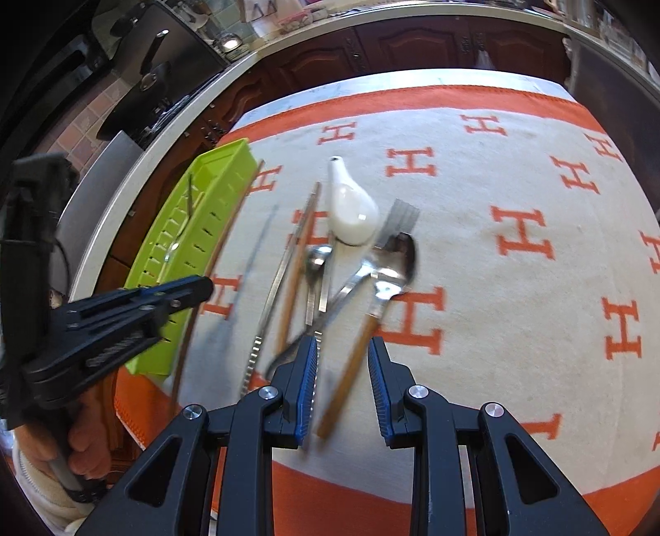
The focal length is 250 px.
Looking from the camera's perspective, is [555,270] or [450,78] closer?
[555,270]

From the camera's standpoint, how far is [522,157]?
0.18 m

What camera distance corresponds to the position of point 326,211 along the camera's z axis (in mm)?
223

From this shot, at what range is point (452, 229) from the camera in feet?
0.57

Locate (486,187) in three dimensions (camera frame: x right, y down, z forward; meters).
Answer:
(0.122, -0.080, 0.177)

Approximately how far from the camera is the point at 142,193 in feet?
1.23

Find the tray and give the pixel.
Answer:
[230,157]

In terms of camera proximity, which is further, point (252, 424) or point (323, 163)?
point (323, 163)

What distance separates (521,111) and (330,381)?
1.197ft

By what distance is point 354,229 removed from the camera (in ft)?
0.63

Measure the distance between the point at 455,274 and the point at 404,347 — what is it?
0.06m

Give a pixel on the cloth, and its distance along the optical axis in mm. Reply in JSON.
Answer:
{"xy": [515, 185], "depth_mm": 168}

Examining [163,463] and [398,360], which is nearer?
[163,463]

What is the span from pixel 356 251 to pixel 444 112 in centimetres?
21.4

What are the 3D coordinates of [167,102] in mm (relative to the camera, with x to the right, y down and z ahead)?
(-562, -582, 510)

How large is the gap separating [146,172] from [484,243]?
0.57 metres

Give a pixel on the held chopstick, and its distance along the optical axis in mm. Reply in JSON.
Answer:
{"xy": [224, 236], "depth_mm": 264}

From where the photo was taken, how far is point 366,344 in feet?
0.53

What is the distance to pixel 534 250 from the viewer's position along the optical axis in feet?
0.47

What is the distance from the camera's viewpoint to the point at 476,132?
8.10 inches

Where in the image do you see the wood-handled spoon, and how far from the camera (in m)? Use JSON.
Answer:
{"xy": [394, 259], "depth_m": 0.172}
